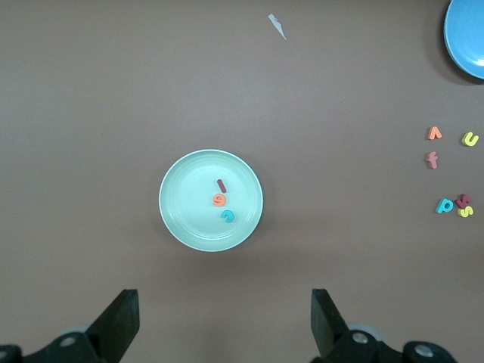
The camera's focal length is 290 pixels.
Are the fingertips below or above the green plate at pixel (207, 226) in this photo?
below
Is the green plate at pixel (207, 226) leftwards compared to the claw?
yes
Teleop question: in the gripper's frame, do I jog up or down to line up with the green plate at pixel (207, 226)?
down
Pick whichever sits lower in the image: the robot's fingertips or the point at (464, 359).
the point at (464, 359)
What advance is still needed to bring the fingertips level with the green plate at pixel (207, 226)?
16.2 in
